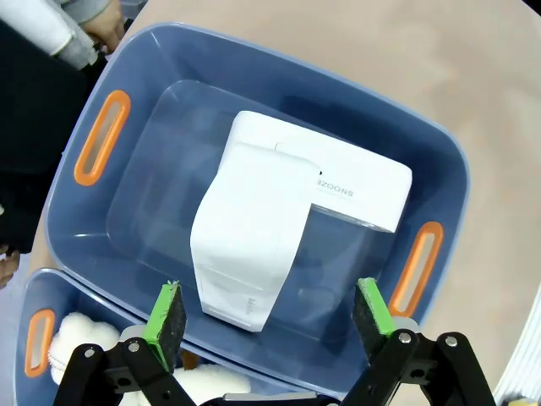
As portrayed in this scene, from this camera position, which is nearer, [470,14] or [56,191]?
[56,191]

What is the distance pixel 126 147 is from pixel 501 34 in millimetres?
507

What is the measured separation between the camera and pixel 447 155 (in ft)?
0.654

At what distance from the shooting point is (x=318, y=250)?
26.9 cm

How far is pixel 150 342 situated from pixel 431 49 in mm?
384

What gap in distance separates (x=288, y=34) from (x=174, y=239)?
239 mm

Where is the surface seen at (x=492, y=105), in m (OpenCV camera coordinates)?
(0.271, -0.124, 0.289)

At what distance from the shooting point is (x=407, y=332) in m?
0.095

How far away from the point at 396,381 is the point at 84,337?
260 mm

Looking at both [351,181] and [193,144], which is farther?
[193,144]

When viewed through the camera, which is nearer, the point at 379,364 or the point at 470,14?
the point at 379,364

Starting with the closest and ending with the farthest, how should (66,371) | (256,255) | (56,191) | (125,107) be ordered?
(66,371) → (256,255) → (56,191) → (125,107)

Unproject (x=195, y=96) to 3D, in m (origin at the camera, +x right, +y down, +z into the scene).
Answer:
(-0.072, -0.107, 0.276)

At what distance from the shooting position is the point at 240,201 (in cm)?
15.5

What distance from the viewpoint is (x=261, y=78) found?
0.229 m

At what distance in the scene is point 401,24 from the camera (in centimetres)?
29.4

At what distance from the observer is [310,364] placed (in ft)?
0.680

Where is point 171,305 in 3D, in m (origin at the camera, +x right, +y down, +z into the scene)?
(-0.042, 0.041, 0.120)

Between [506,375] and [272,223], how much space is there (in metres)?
0.387

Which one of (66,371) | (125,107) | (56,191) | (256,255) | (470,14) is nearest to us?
(66,371)

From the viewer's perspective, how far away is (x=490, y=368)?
0.880 feet

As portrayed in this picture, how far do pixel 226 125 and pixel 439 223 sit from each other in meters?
0.201

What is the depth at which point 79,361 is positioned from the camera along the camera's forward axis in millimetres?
78
